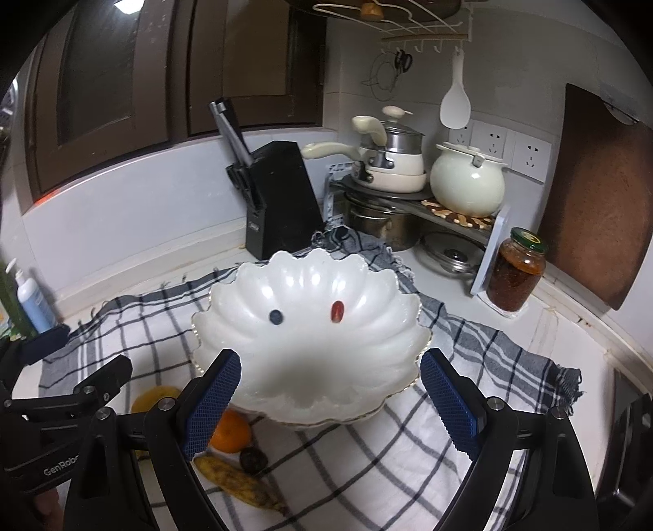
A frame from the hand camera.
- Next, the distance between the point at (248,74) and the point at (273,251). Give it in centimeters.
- 43.6 cm
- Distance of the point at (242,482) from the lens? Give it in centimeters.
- 16.4 cm
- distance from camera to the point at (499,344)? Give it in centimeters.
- 31.7 cm
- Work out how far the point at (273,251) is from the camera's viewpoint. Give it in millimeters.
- 498 mm
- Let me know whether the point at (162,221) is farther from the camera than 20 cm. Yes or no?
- yes
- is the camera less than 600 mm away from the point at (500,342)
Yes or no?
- yes
